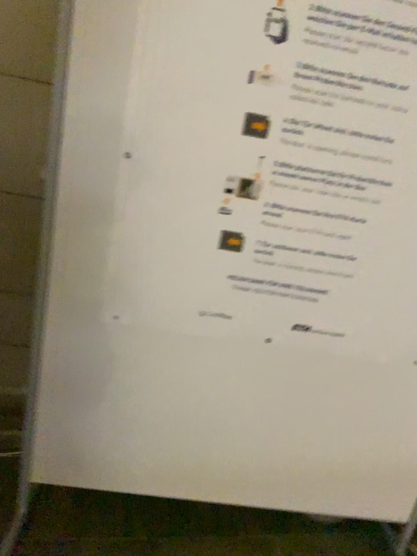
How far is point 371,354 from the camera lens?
1289 mm

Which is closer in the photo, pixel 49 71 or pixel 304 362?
pixel 304 362

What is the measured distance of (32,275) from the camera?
1.73 metres

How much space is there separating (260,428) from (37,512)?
2.49 feet

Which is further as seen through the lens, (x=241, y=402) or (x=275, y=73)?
(x=241, y=402)

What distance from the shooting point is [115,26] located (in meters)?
1.02

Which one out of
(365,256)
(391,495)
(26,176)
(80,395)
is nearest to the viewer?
(365,256)

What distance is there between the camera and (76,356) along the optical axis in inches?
49.1

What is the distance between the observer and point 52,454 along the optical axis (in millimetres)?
1339

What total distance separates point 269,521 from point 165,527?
0.36 metres

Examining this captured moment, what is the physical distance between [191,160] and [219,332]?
459 millimetres

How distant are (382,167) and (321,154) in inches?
6.5

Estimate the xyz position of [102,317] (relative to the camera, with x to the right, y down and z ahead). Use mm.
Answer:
(-281, 120, 1221)

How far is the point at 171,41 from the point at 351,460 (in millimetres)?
1264

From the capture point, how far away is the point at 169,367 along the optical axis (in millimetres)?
1272

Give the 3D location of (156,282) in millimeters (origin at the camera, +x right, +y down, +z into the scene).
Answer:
(-133, 27, 1191)

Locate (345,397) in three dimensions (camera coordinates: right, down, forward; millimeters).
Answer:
(398, 364, 1329)

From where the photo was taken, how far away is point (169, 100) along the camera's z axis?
1.06 m

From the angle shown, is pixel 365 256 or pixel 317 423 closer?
pixel 365 256

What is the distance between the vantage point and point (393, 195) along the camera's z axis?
1.17m

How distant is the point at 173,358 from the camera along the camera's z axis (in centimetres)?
127

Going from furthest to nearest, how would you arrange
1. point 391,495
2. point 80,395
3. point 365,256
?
point 391,495
point 80,395
point 365,256

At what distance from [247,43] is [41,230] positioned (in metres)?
0.66
